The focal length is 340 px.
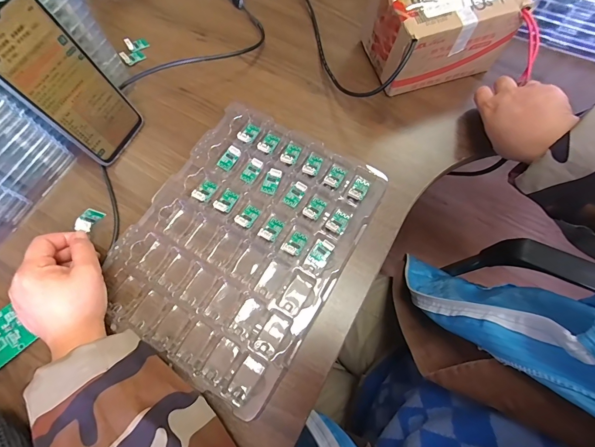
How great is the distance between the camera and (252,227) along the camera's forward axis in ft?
1.203

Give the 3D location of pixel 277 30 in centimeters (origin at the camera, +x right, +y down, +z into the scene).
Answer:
(-2.7, -26.7, 46.7)

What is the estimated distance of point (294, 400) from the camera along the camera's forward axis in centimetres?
31.2

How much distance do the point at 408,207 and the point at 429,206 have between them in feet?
2.821

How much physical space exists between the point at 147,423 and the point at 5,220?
0.280m

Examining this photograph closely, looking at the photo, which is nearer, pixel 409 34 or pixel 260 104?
pixel 409 34

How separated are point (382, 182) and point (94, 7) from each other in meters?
0.480

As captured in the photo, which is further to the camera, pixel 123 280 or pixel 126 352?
pixel 123 280

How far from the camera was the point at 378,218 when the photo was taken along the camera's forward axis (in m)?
0.377

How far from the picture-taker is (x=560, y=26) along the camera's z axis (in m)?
0.431

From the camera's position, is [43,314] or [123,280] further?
[123,280]

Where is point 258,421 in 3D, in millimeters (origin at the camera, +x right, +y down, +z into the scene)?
(-36, 181, 307)

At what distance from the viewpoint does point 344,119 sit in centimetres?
41.9

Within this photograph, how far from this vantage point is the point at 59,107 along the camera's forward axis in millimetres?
329

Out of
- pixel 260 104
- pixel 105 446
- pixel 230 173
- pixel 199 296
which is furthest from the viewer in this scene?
pixel 260 104

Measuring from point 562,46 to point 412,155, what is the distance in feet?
0.895

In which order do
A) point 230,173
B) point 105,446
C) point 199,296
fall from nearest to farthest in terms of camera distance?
1. point 105,446
2. point 199,296
3. point 230,173

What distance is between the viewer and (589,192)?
0.287m

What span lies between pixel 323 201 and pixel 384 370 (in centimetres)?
22.9

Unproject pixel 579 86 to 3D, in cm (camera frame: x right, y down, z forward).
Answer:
(38.9, -18.8, 46.3)

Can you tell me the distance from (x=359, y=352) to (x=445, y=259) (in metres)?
0.757

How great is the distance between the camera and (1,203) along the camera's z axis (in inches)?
13.87

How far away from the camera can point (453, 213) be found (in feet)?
4.001
